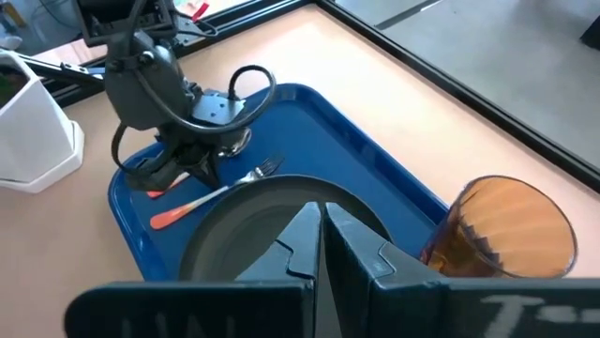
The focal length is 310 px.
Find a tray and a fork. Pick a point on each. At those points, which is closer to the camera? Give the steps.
Tray: pixel (303, 130), depth: about 51.2 cm
Fork: pixel (165, 219), depth: about 41.8 cm
Comparison: 41.8 < 51.2
Closer to the camera: fork
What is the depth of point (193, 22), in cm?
63.1
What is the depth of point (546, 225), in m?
0.249
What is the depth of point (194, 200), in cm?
43.6
